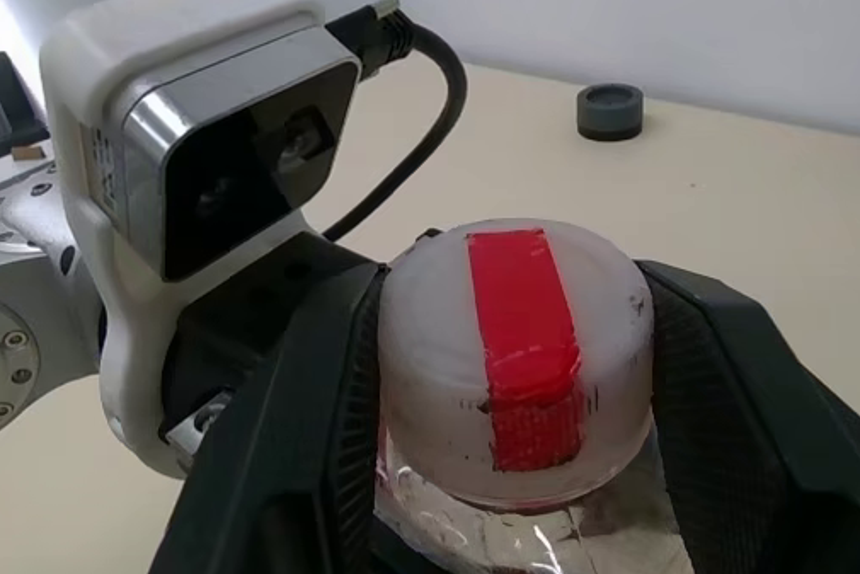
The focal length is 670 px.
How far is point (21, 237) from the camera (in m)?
0.184
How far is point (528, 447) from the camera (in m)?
0.083
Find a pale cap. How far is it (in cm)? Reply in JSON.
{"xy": [516, 322], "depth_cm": 8.5}
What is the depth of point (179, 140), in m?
0.099
